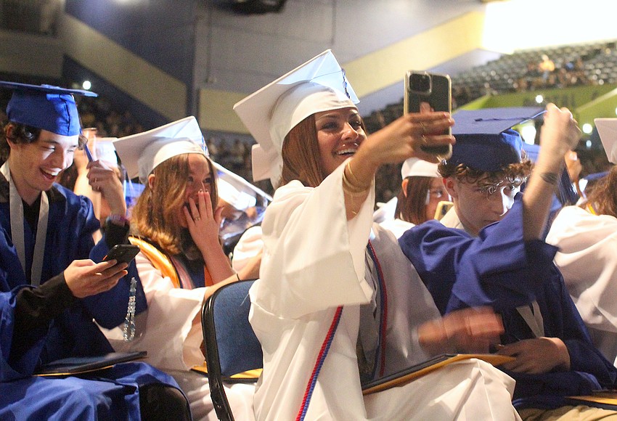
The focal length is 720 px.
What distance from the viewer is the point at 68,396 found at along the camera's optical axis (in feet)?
6.89

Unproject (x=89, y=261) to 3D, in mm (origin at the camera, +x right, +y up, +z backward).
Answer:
(-693, -162, -2270)

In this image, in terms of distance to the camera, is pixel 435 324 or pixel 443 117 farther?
pixel 435 324

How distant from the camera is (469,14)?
771 inches

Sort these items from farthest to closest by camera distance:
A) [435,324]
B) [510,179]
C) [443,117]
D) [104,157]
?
[104,157] > [510,179] > [435,324] > [443,117]

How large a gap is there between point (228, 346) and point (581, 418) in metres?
1.03

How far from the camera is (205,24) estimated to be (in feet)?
46.8

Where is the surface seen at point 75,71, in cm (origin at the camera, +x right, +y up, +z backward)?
(-518, 309, -1595)

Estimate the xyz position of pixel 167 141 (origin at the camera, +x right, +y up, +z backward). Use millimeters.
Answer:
(-666, 327, -3379)

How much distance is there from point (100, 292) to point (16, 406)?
445 mm

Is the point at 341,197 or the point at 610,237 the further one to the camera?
the point at 610,237

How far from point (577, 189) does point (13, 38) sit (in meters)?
14.0

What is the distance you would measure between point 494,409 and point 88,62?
1559 centimetres

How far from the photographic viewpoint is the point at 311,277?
171cm

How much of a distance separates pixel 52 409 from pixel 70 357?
434 mm

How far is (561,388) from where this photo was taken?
219 centimetres

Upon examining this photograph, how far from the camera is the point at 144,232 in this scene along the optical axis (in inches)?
126

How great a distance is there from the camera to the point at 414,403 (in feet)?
5.88

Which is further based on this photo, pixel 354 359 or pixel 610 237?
pixel 610 237

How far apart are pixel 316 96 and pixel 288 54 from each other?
532 inches

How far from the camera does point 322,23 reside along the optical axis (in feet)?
53.4

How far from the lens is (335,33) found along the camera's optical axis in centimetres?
1661

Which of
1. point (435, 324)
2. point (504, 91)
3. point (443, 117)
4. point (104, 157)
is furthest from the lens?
point (504, 91)
